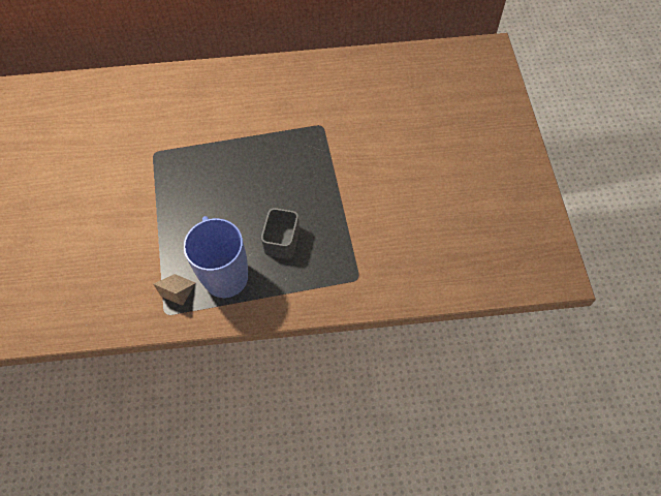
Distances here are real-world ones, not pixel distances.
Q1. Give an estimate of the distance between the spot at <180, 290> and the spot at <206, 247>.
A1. approximately 80 mm

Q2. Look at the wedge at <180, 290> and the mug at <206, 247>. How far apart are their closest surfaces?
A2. approximately 12 mm

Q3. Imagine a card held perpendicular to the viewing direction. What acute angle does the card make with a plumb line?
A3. approximately 62°

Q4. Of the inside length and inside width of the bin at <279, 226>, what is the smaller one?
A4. approximately 46 mm

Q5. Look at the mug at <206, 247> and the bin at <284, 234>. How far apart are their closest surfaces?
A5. approximately 35 mm

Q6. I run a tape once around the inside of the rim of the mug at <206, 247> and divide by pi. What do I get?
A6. approximately 83 mm

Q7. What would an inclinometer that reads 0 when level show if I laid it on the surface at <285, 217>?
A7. approximately 90°

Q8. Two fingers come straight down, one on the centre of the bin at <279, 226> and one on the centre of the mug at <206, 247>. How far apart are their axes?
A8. approximately 114 mm

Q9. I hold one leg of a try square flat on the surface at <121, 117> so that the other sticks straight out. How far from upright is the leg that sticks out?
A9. approximately 0°

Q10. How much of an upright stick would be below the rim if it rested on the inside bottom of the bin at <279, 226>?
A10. approximately 43 mm

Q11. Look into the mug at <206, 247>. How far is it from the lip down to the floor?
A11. approximately 112 mm

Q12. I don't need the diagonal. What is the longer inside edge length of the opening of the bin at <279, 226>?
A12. approximately 61 mm

